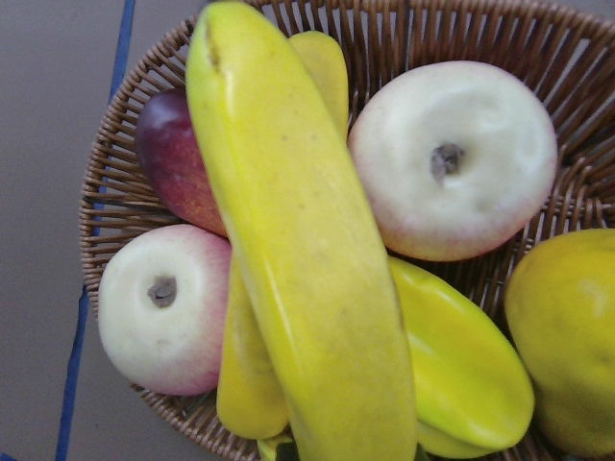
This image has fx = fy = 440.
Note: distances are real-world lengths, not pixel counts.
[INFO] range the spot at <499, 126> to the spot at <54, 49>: 31 cm
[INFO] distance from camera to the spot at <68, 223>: 31 cm
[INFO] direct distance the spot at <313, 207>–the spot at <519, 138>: 9 cm
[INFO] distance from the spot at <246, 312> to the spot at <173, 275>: 7 cm
